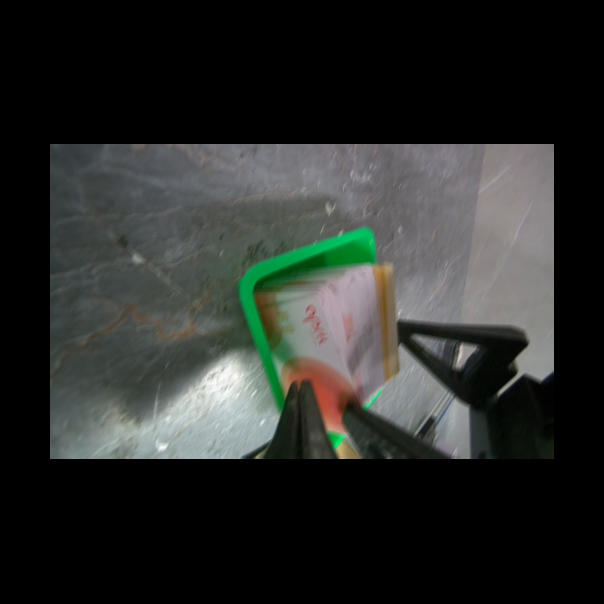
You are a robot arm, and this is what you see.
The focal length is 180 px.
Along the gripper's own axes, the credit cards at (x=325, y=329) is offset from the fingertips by 0.5 in right, 1.4 in up and 0.2 in forward.
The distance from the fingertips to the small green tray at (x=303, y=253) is 2.7 in.
